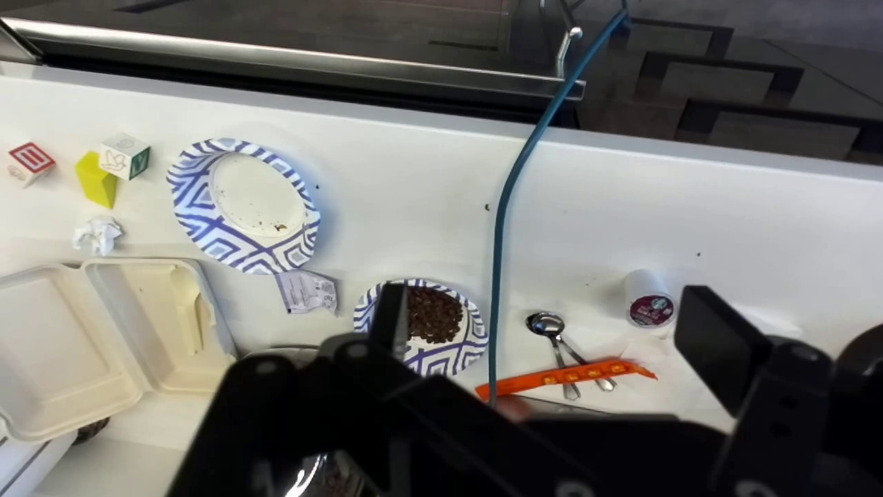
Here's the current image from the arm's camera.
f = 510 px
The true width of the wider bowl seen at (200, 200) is 6 in.
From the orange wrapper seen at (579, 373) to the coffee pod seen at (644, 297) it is 6 in.
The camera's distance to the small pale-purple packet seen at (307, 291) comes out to 23 in.
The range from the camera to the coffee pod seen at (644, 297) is 19 in.
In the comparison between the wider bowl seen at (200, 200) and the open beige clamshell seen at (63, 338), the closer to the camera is the wider bowl.
